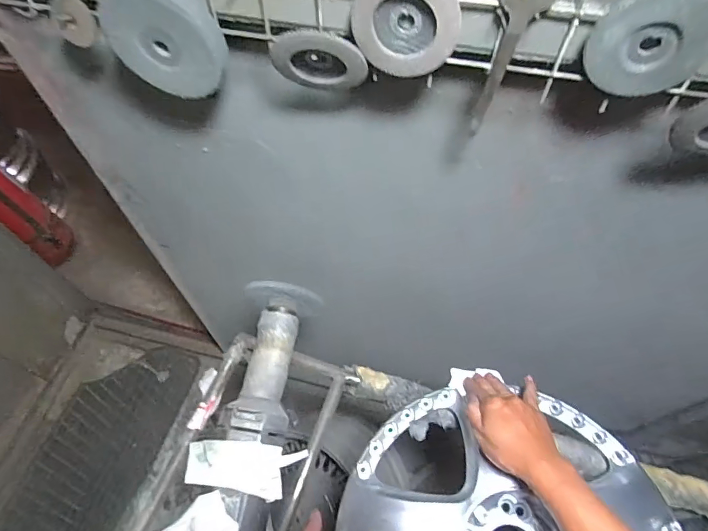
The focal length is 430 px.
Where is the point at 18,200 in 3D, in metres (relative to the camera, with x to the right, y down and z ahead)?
(-0.858, -0.167, 1.104)

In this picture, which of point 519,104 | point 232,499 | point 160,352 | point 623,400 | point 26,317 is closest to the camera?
point 519,104

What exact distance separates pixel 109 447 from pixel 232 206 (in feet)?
2.95

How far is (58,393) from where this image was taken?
125.7 cm

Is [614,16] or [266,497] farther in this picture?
[266,497]

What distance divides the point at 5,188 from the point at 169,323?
590 millimetres

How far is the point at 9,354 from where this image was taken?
118.1cm

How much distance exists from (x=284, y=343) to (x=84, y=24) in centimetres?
44.4

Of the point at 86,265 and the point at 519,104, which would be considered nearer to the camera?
the point at 519,104

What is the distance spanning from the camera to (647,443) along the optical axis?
106.8 centimetres

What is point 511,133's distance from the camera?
48.7cm

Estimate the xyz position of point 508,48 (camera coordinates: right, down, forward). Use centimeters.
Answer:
(13.2, -18.5, 36.7)

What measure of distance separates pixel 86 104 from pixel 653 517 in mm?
911

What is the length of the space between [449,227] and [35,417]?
1.27 metres

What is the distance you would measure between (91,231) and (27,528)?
0.94 metres

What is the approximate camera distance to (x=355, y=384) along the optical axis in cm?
64.9

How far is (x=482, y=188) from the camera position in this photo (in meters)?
0.58

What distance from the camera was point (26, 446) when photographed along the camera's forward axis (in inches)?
46.30

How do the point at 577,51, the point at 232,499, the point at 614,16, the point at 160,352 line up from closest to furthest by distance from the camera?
the point at 614,16 → the point at 577,51 → the point at 232,499 → the point at 160,352

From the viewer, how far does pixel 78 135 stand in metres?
0.64

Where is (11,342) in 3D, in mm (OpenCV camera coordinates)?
(-934, 210, 1178)

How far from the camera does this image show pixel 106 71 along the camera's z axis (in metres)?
0.55

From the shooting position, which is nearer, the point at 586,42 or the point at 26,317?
the point at 586,42
